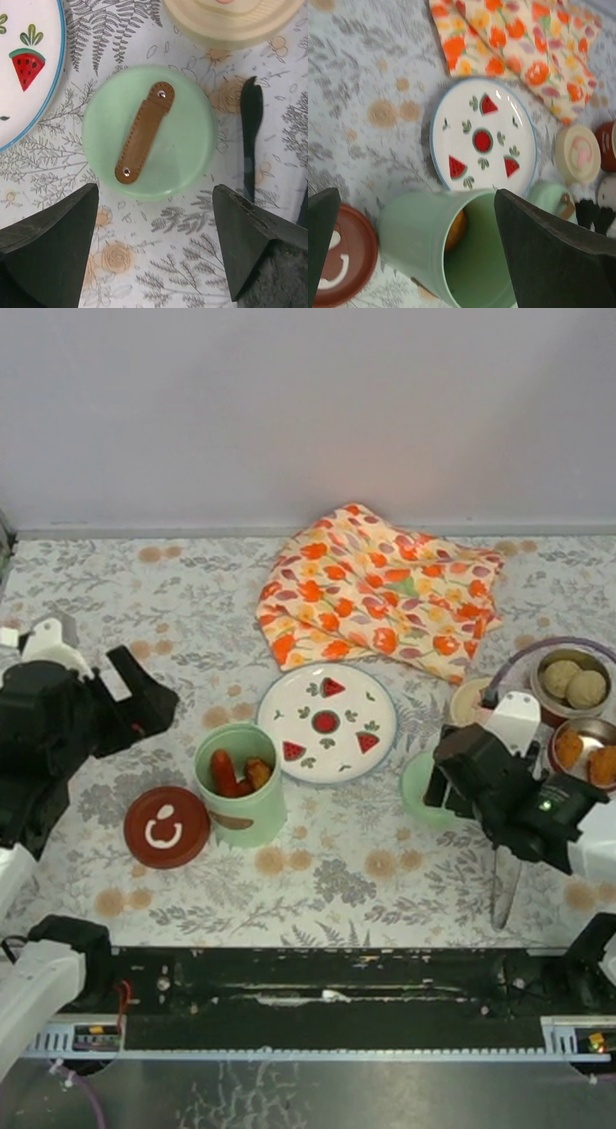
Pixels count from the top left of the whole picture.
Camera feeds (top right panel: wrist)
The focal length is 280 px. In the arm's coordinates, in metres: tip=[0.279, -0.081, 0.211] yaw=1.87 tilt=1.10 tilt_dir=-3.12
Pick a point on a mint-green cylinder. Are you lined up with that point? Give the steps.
Mint-green cylinder: at (417, 237)
Spot straight below the gripper: (337, 196)
Gap right in the image ≈ 0.049 m
Gap up in the image ≈ -0.038 m
Image right, in the arm's axes = (cos(yaw), sin(yaw)) = (cos(1.87), sin(1.87)) = (-0.295, 0.956)
Image up, in the arm's axes = (-sin(yaw), cos(yaw)) = (-0.956, -0.295)
Move = gap right × image right + gap up × image up = 0.049 × (-0.295, 0.956) + (-0.038) × (-0.956, -0.295) = (0.022, 0.058) m
Target = tip + move = (0.279, -0.081) + (0.022, 0.058) = (0.301, -0.023) m
Distance to move = √(0.022² + 0.058²) = 0.062 m
Lined up (within 0.02 m)? 0.062 ≥ 0.02, so no
